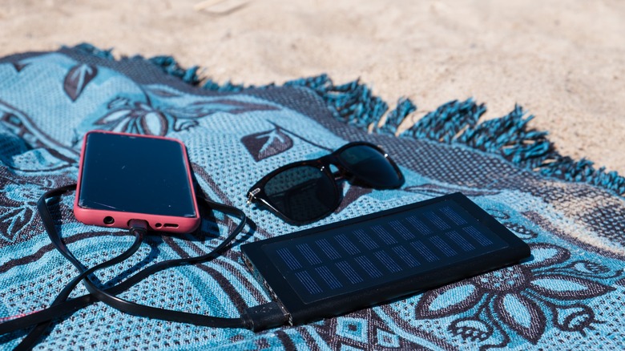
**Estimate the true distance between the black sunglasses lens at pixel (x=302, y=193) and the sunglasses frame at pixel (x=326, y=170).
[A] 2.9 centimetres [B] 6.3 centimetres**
A

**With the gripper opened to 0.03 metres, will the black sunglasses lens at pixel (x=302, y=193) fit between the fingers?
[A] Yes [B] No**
B

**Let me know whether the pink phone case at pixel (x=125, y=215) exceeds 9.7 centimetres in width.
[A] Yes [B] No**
B

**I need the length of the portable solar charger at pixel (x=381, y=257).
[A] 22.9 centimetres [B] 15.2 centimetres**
B

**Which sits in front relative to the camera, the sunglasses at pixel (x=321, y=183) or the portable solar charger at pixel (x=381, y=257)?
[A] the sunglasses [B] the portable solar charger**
B

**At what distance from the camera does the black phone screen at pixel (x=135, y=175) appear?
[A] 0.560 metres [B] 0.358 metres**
A

